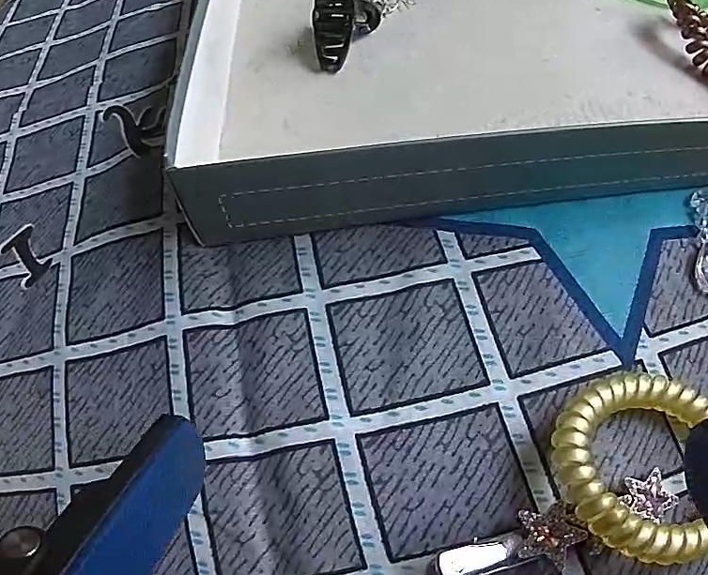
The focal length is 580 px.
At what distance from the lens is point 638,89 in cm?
20.0

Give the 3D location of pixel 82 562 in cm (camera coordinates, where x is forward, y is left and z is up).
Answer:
(7.0, 4.0, -3.9)

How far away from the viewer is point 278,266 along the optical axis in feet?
0.571

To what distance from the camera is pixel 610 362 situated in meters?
0.147

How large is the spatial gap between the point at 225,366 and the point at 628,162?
0.134 metres

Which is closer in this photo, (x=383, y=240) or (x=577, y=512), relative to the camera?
(x=577, y=512)

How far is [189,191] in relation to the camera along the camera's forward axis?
6.21 inches

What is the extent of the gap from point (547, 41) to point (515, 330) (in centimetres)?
13.7

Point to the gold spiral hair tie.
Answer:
[592,439]

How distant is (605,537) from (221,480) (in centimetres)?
9.4

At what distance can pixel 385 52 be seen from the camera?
0.725 ft

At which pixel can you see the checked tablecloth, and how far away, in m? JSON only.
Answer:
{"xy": [344, 345], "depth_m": 0.159}

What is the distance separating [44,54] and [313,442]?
259mm

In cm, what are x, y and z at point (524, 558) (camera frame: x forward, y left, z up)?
(11.9, -3.7, -6.3)

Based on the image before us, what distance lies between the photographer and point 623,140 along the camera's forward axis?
151 millimetres

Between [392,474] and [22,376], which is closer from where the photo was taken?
[392,474]

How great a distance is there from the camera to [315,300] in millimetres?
166

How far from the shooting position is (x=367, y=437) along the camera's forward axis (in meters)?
0.144

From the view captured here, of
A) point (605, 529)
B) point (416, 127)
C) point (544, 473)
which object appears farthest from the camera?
point (416, 127)

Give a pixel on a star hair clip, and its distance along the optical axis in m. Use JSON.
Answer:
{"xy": [513, 547], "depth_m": 0.121}

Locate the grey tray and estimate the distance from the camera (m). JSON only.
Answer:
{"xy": [531, 181], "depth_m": 0.166}
